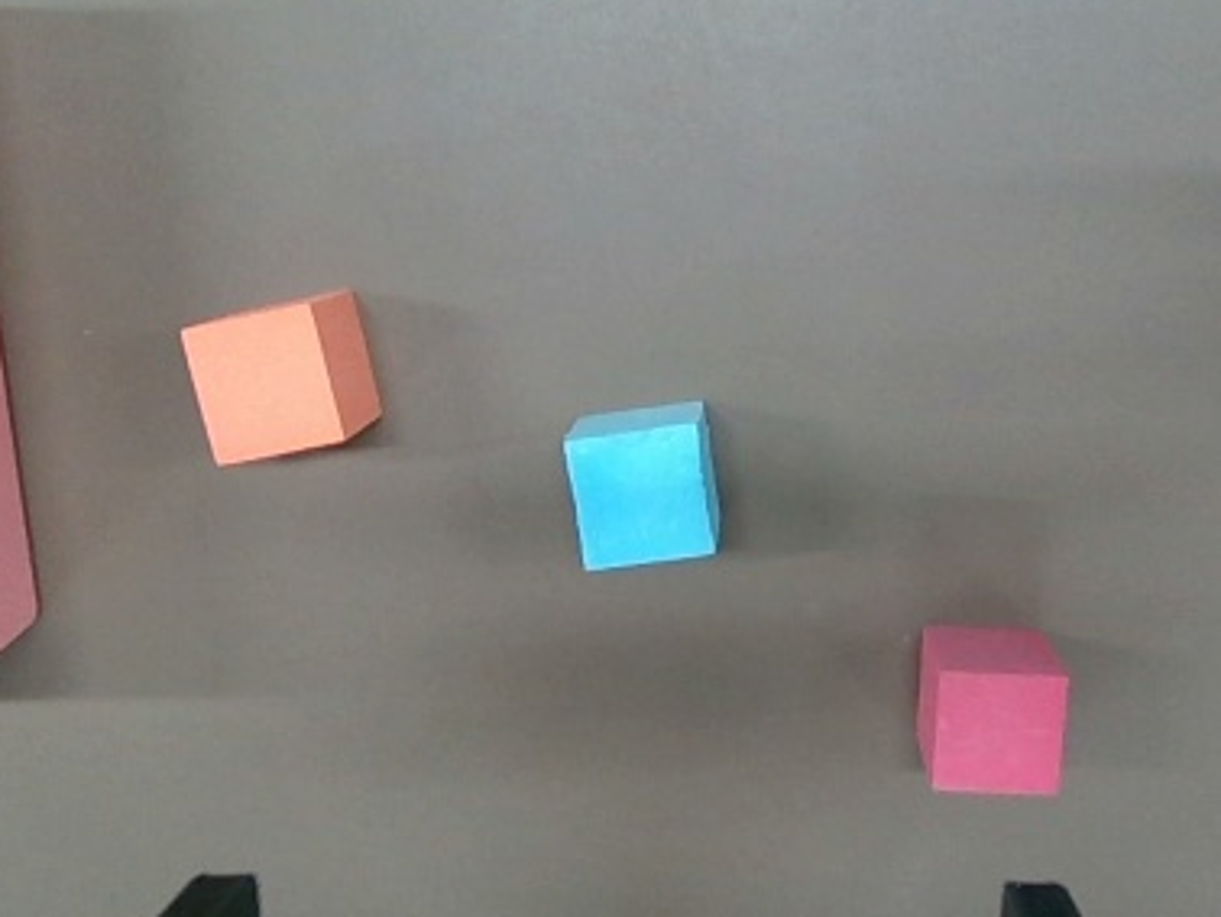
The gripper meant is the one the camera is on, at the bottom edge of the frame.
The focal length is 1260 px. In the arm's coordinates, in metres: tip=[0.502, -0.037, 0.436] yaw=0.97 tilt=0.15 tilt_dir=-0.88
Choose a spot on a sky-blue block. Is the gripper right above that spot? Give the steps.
Sky-blue block: pixel (646, 487)
Going straight down, the gripper lands at: (733, 351)
Gap right in the image ~ -0.035 m
Gap up in the image ~ -0.047 m
Image right, in the arm's axes = (cos(yaw), sin(yaw)) = (cos(0.97), sin(0.97)) = (0.565, 0.825)
Image up, in the arm's axes = (-sin(yaw), cos(yaw)) = (-0.825, 0.565)
Move = gap right * image right + gap up * image up = -0.035 * (0.565, 0.825) + (-0.047) * (-0.825, 0.565) = (0.019, -0.055) m
Target = tip + move = (0.502, -0.037) + (0.019, -0.055) = (0.521, -0.092) m
Distance to move = sqrt(0.019**2 + (-0.055)**2) = 0.058 m
Lined up (within 0.02 m)? 0.058 >= 0.02, so no
